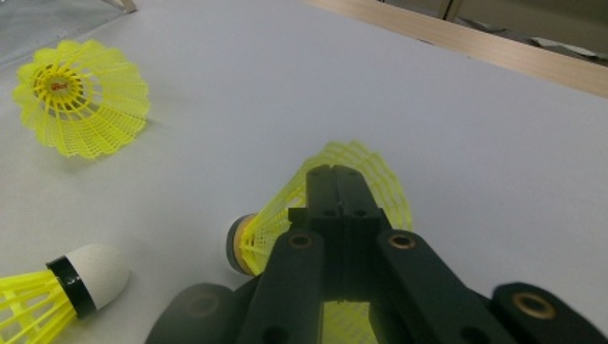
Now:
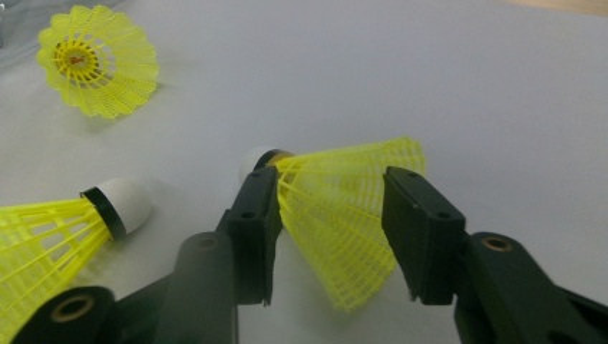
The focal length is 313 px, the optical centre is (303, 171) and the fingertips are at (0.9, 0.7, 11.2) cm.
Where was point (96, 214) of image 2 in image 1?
[62, 293]
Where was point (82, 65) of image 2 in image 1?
[64, 92]
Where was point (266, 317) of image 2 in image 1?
out of view
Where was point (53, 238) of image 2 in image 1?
[10, 328]
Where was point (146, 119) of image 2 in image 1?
[131, 161]
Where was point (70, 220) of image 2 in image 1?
[31, 303]
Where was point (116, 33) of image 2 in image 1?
[107, 66]
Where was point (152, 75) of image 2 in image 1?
[142, 112]
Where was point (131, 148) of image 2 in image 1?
[110, 196]
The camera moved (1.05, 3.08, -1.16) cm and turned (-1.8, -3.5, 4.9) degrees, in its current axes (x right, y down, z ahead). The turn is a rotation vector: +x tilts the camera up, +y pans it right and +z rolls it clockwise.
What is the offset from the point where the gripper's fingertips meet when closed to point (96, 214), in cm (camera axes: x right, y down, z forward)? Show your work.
Same point in image 1: (62, 293)
Lens distortion: small
With the camera's turn undone = (62, 293) rotated by (1.8, 3.5, -4.9) degrees = (104, 295)
Disparity in y = 295 - 214 = 81 px
Pixels from centre = 295 - 171 = 124 px
Depth = (focal length * move down - pixels from centre * move ahead) / disparity = (313 * 3.08 - 124 * (-1.16)) / 81 = (964.04 - (-143.84)) / 81 = 1107.88 / 81 = 13.7 cm
Right of the camera = (x - centre x) * depth / focal length = (96 - 303) * 13.7 / 313 = -9.1 cm
Down from the camera = (y - centre y) * depth / focal length = (214 - 171) * 13.7 / 313 = 1.9 cm
Offset = (right, down, depth) - fingertips = (-9.1, 1.9, 13.7) - (0.9, 0.7, 11.2) = (-10.0, 1.2, 2.5) cm
Between the fingers? no
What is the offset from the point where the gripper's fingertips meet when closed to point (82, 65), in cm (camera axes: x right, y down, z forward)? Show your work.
Same point in image 1: (64, 92)
Lens distortion: small
With the camera's turn undone = (64, 92) rotated by (1.8, 3.5, -4.9) degrees = (85, 104)
Disparity in y = 104 - 65 = 39 px
Pixels from centre = 104 - 171 = -67 px
Depth = (focal length * move down - pixels from centre * move ahead) / disparity = (313 * 3.08 - (-67) * (-1.16)) / 39 = (964.04 - 77.72) / 39 = 886.32 / 39 = 22.7 cm
Right of the camera ≈ -16.2 cm
Down from the camera ≈ -7.8 cm
Offset = (right, down, depth) - fingertips = (-16.2, -7.8, 22.7) - (0.9, 0.7, 11.2) = (-17.1, -8.5, 11.5) cm
Between the fingers? no
